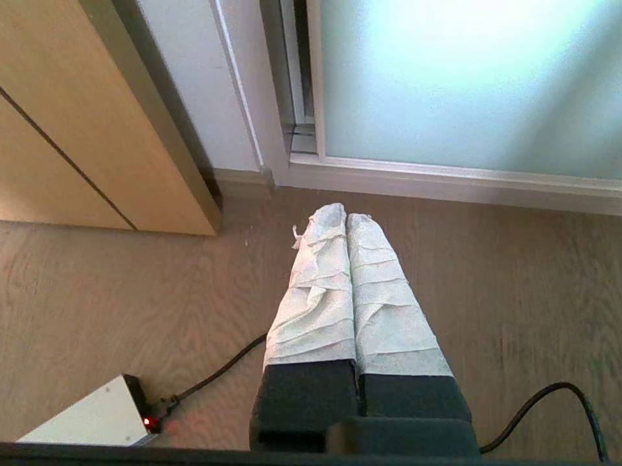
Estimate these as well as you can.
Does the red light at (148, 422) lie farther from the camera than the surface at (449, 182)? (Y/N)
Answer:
N
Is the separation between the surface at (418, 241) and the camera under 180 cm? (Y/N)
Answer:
Y
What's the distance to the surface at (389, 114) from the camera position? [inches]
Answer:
25.1
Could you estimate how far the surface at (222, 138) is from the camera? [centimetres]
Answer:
68.3
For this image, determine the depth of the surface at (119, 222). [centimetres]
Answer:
75.0
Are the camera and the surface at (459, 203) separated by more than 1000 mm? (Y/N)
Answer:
N
